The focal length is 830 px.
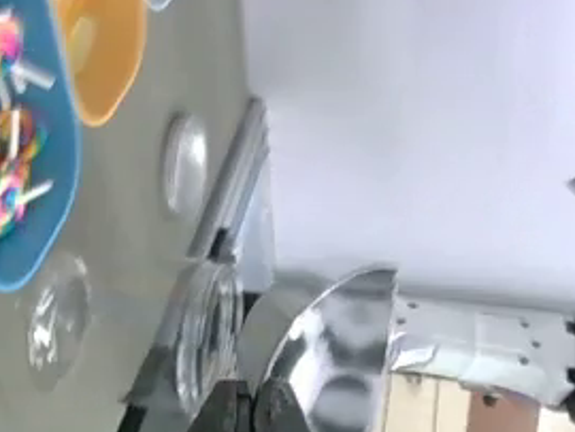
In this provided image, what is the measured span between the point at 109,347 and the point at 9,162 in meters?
0.27

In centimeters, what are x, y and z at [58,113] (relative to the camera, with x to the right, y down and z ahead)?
(-10.2, -4.5, 37.1)

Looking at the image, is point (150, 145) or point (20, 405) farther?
point (150, 145)

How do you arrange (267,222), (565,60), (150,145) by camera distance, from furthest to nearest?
(267,222), (565,60), (150,145)

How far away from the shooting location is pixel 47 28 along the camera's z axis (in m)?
0.34

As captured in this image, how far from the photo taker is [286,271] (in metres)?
1.11

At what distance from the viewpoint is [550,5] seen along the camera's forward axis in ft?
2.77

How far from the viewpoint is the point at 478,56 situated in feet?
2.92

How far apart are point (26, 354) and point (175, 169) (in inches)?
11.07

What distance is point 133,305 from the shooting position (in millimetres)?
638

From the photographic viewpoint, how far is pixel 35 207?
1.240 feet

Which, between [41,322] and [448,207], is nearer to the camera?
[41,322]

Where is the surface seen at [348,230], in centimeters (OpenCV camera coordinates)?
(7.5, 2.0, 105.9)

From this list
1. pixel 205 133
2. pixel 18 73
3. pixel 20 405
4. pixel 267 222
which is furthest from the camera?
pixel 267 222

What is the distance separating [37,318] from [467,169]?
2.062ft

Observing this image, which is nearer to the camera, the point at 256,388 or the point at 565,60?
the point at 256,388

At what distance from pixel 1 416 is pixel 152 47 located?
1.025ft

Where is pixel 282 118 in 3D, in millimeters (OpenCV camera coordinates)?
(-7, -111, 973)

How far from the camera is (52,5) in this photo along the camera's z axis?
1.108ft

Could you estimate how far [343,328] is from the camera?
0.534 feet

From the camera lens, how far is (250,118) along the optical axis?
0.98 metres

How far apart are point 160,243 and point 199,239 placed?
14.0 centimetres

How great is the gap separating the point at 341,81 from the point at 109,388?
1.543 ft
